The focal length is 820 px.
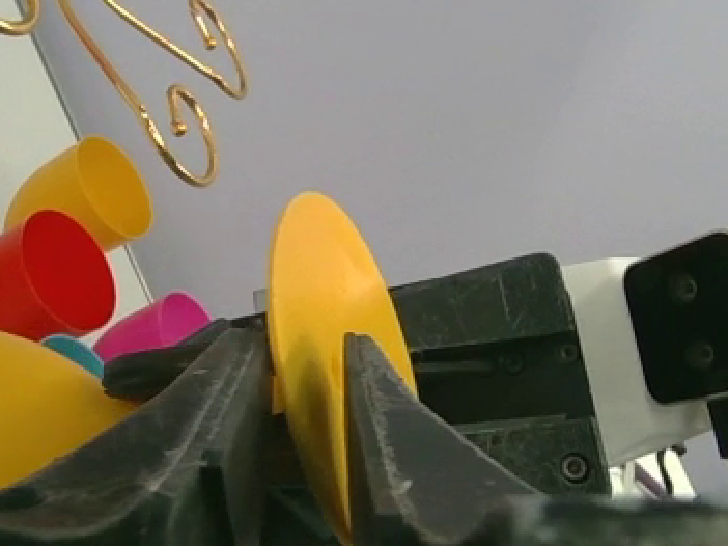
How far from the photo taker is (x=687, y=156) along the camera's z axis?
0.83 meters

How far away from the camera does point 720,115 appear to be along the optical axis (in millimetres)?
814

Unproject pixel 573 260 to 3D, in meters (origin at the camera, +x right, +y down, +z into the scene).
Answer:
(0.219, -0.013, 0.861)

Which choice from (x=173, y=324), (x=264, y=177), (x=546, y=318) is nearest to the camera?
(x=546, y=318)

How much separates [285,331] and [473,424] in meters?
0.10

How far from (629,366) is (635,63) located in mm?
665

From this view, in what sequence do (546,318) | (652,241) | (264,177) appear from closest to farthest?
(546,318) < (652,241) < (264,177)

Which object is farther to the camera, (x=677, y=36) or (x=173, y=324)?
(x=677, y=36)

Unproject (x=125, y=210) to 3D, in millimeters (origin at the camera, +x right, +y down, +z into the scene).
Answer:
(-182, -48, 612)

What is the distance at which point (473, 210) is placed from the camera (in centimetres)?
87.4

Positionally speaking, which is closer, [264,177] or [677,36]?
[677,36]

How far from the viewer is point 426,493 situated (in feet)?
0.25

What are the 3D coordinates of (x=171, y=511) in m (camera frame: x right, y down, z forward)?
(-0.017, 0.020, 0.069)

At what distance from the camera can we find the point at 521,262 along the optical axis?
0.22 meters

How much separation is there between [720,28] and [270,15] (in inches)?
18.35

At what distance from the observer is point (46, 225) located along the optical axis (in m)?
0.51

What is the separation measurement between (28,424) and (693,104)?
0.79 m

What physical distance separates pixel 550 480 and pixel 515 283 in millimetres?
51

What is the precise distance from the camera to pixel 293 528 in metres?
0.22

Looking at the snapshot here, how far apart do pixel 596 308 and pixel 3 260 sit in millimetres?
363

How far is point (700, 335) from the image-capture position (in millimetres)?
220

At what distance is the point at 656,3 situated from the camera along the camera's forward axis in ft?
2.67

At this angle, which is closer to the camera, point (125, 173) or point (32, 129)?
point (125, 173)
